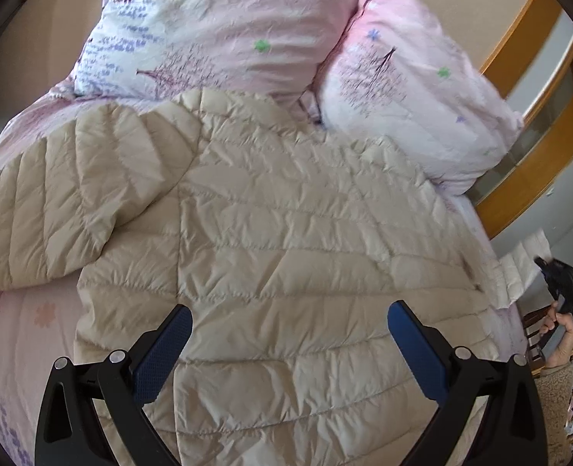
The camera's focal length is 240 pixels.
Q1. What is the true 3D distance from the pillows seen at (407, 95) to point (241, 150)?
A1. about 295 mm

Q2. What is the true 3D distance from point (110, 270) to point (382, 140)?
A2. about 400 mm

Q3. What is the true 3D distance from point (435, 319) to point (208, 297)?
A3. about 214 mm

